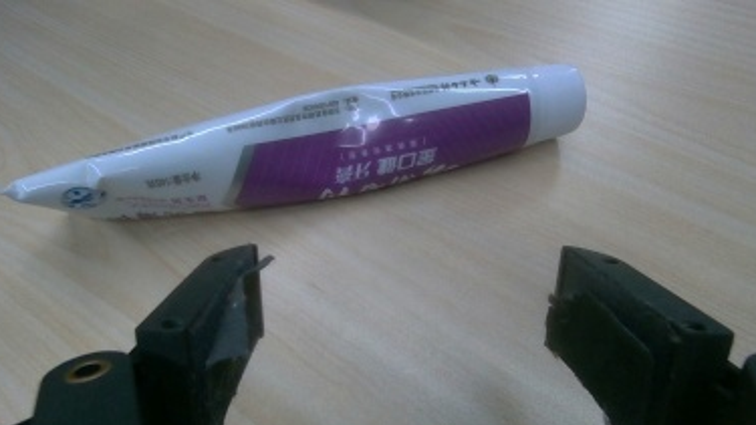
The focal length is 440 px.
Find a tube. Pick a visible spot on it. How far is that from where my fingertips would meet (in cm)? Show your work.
Where the fingertips would meet: at (400, 275), depth ≈ 11.2 cm
Tube: at (313, 139), depth ≈ 15.0 cm
Forward = object depth − fingertip depth = 15.0 − 11.2 = 3.8 cm
Right of the fingertips ≈ -2.7 cm
Down from the fingertips ≈ -4.4 cm
Straight-line distance = √(forward² + right² + down²) = √(3.8² + (-2.7)² + (-4.4)²) = 6.4 cm
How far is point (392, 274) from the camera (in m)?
0.151
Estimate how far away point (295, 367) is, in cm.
13.5
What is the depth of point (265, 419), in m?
0.126
